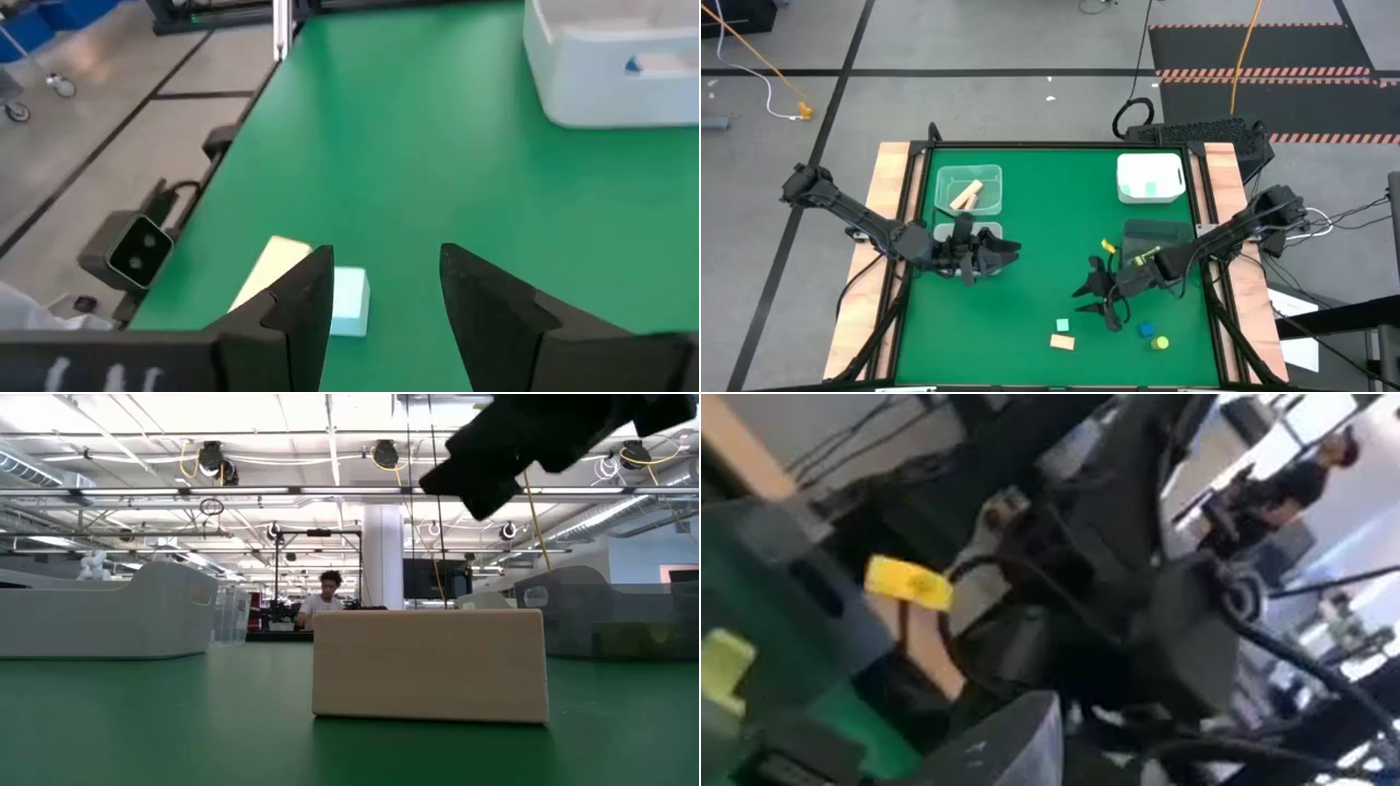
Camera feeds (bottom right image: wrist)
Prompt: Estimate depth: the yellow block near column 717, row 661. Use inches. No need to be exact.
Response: ~21 inches

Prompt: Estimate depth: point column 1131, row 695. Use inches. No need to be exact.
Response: ~14 inches

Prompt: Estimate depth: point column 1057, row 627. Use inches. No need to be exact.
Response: ~14 inches

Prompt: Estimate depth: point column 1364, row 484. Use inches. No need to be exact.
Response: ~169 inches

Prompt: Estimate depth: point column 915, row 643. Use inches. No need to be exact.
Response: ~30 inches

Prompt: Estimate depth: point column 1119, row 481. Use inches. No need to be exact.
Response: ~17 inches

